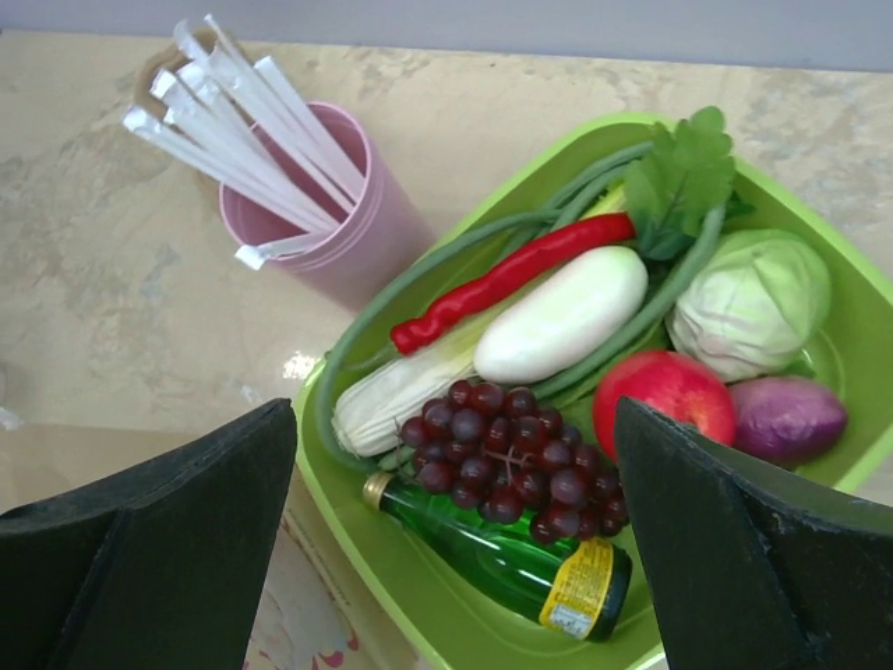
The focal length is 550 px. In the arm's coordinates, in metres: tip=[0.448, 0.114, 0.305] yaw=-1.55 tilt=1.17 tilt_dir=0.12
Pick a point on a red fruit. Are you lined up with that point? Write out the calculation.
Red fruit: pixel (667, 380)
Going straight down, the gripper lands at: (528, 460)
Offset right in the picture: about 0.080 m
Offset up in the picture: about 0.041 m
Picture right, in the arm's axes = (cos(yaw), sin(yaw)) = (cos(-1.55), sin(-1.55)) = (0.021, -1.000)
Picture up, in the arm's axes = (-sin(yaw), cos(yaw)) = (1.000, 0.021)
Move = offset right * picture right + offset up * picture up = 0.080 * (0.021, -1.000) + 0.041 * (1.000, 0.021) = (0.043, -0.079) m
New position = tip + move = (0.448, 0.114) + (0.043, -0.079) = (0.491, 0.035) m
Length of the move = sqrt(0.043^2 + (-0.079)^2) = 0.090 m
Lined up (within 0.02 m)? 0.090 >= 0.02, so no
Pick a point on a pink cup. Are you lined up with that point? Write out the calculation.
Pink cup: pixel (383, 236)
Going straight down, the gripper lands at: (528, 460)
Offset right in the picture: about -0.088 m
Offset up in the picture: about 0.143 m
Picture right, in the arm's axes = (cos(yaw), sin(yaw)) = (cos(-1.55), sin(-1.55)) = (0.021, -1.000)
Picture up, in the arm's axes = (-sin(yaw), cos(yaw)) = (1.000, 0.021)
Move = offset right * picture right + offset up * picture up = -0.088 * (0.021, -1.000) + 0.143 * (1.000, 0.021) = (0.141, 0.091) m
New position = tip + move = (0.448, 0.114) + (0.141, 0.091) = (0.589, 0.205) m
Length of the move = sqrt(0.141^2 + 0.091^2) = 0.168 m
Lined up (within 0.02 m)? 0.168 >= 0.02, so no
